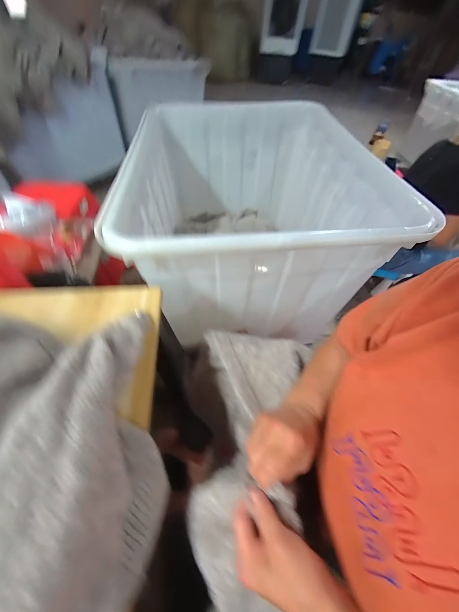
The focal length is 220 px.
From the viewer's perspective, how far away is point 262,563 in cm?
20.5

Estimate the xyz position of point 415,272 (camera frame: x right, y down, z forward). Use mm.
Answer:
(990, -177, 1185)

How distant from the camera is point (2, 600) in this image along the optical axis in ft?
0.553

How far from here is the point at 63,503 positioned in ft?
0.685

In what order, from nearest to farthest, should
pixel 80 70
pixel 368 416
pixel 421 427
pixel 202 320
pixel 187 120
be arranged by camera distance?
pixel 421 427 < pixel 368 416 < pixel 202 320 < pixel 187 120 < pixel 80 70

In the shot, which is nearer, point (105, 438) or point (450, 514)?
point (450, 514)

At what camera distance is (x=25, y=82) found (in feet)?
3.889

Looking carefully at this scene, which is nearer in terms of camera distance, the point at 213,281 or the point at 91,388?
the point at 91,388

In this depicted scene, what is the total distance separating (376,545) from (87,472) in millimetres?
278

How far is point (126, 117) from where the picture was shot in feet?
6.008

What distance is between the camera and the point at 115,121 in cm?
166.2

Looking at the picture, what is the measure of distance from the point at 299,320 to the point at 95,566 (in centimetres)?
71.6

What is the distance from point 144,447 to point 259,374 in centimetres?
21.8

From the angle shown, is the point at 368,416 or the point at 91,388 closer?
the point at 368,416

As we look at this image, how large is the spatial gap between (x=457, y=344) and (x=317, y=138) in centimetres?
103.2

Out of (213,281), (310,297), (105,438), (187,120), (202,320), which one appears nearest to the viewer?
(105,438)

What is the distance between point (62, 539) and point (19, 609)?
39 mm

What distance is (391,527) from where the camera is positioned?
0.614ft

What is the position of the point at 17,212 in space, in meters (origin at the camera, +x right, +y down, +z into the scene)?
(-0.706, -0.312, 0.743)

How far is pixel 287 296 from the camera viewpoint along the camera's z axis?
67.0cm

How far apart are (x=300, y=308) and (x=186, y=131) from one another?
0.842m

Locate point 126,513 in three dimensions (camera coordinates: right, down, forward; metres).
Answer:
(-0.119, 0.240, 0.258)

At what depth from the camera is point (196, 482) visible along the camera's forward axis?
701 millimetres
